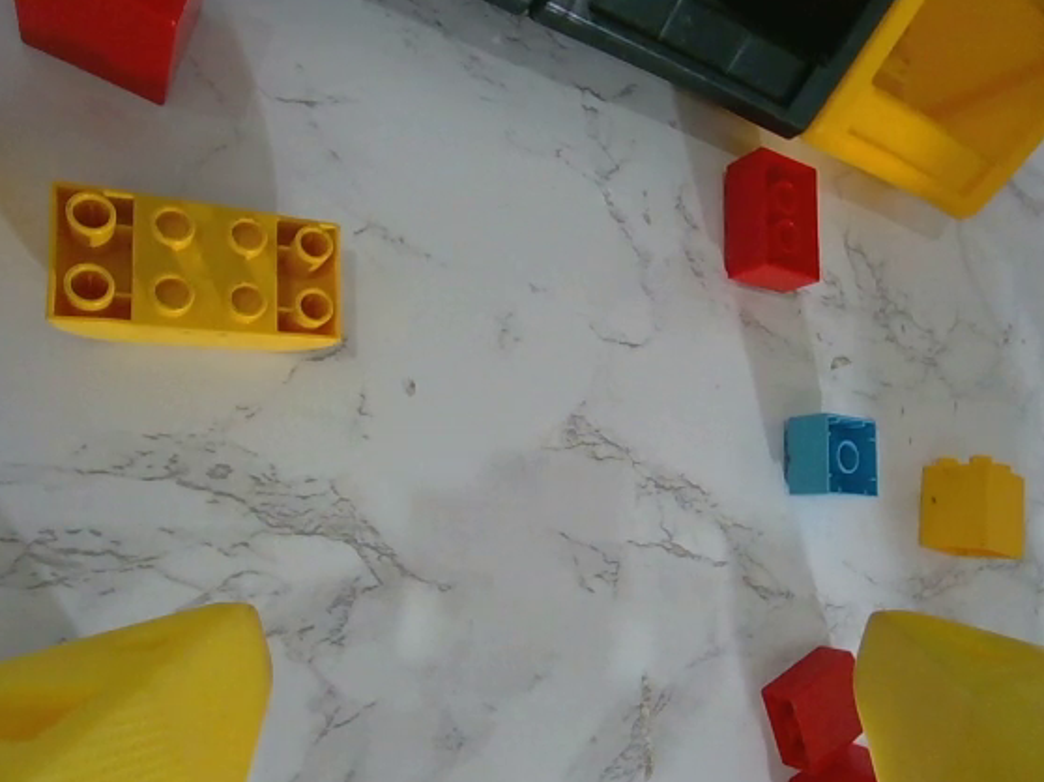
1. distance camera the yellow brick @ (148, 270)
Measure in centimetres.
The distance from the camera to the yellow brick @ (148, 270) is 16.6 centimetres.
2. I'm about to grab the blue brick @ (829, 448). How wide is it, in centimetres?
The real width of the blue brick @ (829, 448) is roughly 3.7 centimetres.
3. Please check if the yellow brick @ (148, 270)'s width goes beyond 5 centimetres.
no
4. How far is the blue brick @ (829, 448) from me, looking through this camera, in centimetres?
The camera is separated from the blue brick @ (829, 448) by 28.2 centimetres.
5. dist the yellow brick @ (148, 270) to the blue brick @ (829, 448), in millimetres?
Between the yellow brick @ (148, 270) and the blue brick @ (829, 448), the distance is 235 millimetres.
